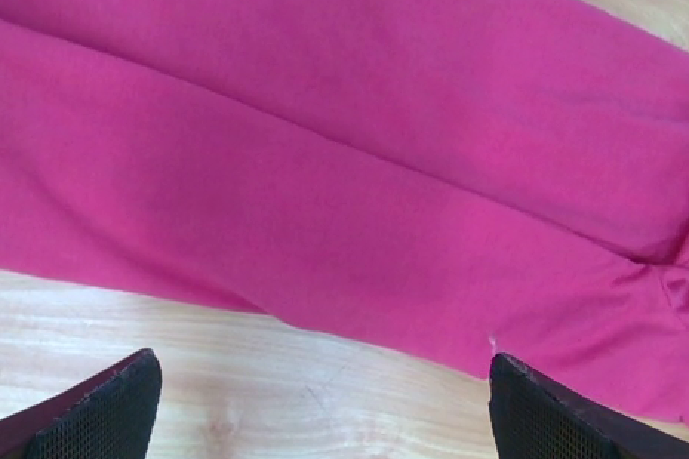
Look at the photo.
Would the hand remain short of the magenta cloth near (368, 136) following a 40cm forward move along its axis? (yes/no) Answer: No.
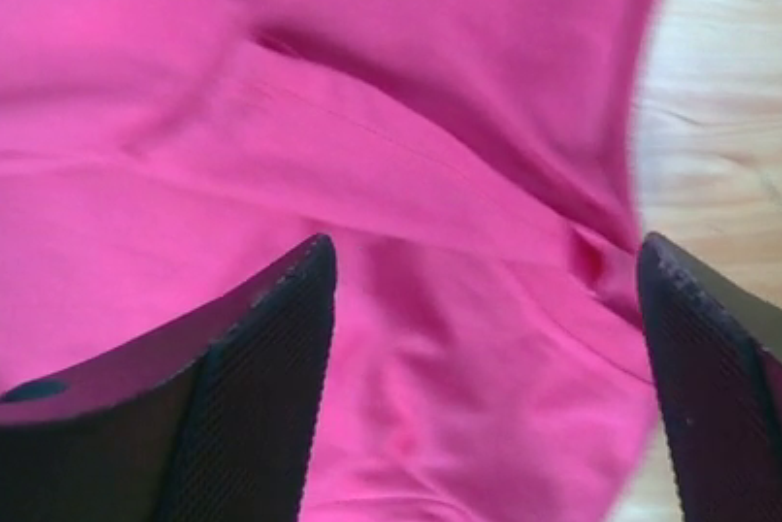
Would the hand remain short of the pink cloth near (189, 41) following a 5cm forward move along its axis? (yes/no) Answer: Yes.
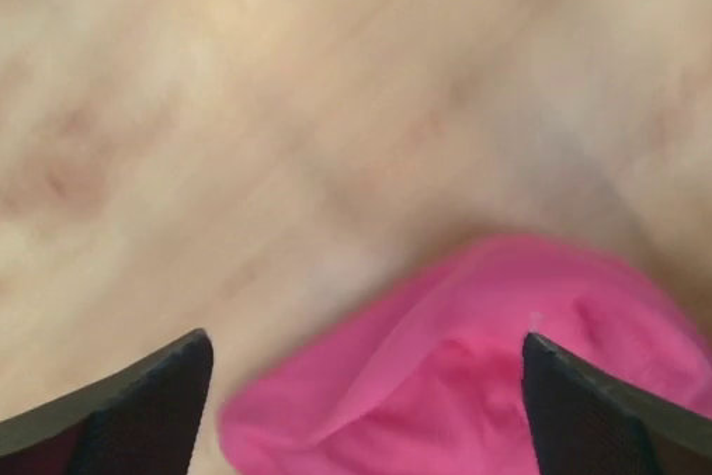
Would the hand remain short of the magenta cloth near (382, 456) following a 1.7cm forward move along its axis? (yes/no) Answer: Yes.
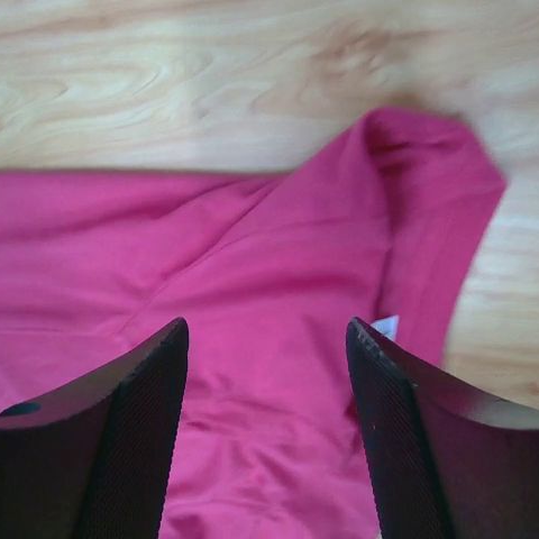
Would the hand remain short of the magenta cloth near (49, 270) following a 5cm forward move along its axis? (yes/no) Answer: Yes.
